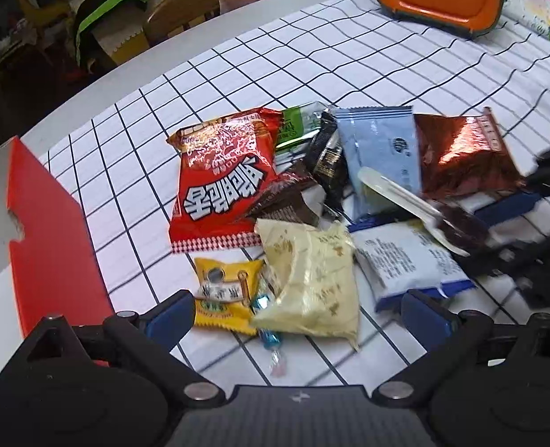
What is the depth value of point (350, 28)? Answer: 393 millimetres
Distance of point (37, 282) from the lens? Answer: 151 millimetres
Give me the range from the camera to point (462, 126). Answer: 207 millimetres
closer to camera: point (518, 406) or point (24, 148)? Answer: Point (518, 406)
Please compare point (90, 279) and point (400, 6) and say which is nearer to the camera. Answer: Point (90, 279)
